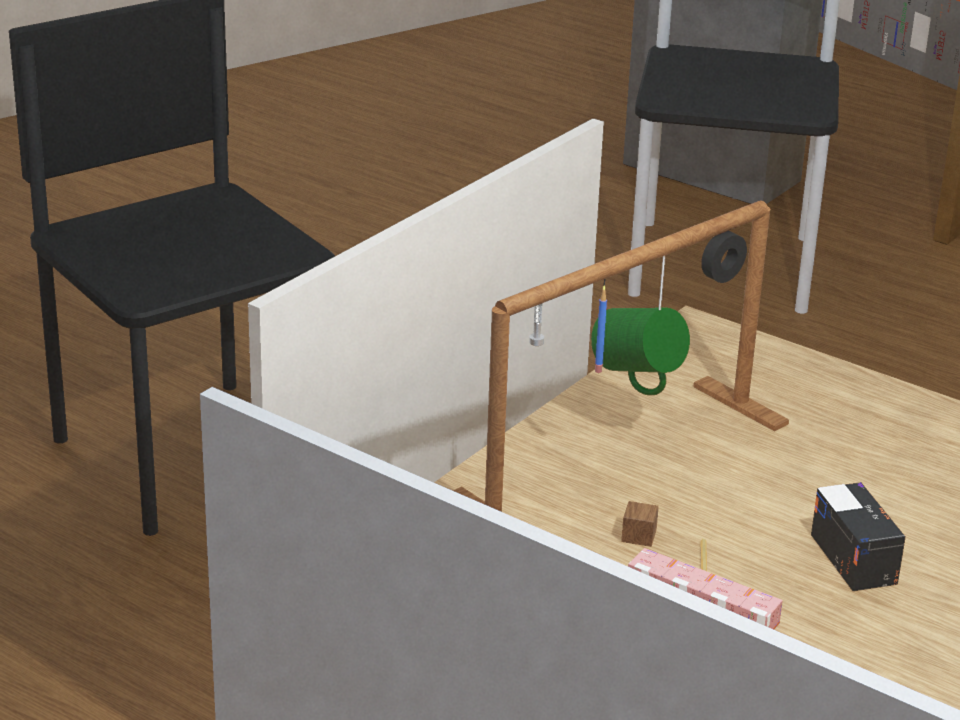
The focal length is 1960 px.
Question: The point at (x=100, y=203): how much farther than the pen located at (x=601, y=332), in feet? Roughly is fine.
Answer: 7ft.

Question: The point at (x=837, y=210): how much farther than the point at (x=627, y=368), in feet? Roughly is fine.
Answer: 7ft.

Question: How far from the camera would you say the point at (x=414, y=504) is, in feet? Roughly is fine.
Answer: 7ft.

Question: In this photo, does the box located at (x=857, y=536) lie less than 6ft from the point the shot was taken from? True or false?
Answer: False.

